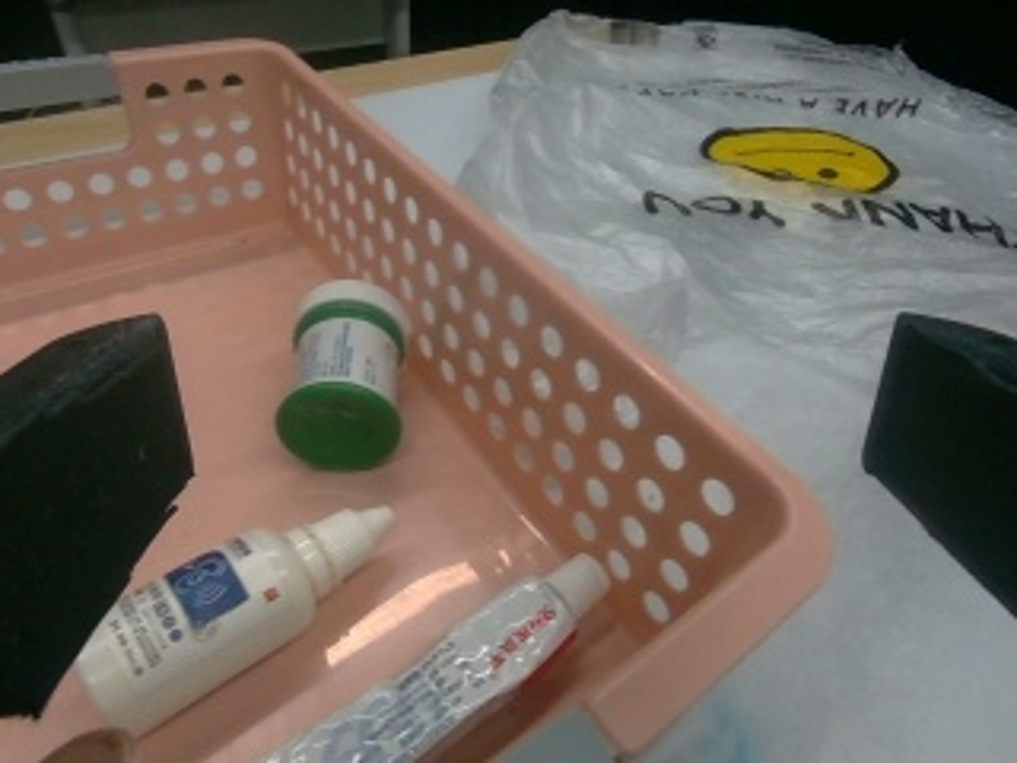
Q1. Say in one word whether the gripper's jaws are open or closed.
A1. Open

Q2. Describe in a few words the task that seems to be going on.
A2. Moving small items into or out of a basket

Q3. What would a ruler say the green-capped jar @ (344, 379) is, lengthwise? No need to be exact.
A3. 6 centimetres

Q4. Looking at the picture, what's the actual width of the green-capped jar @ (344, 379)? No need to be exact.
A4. 3 centimetres

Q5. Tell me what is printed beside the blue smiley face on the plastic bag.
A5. The smiley face is yellow, not blue, and the words "THANK YOU" are printed beside it.

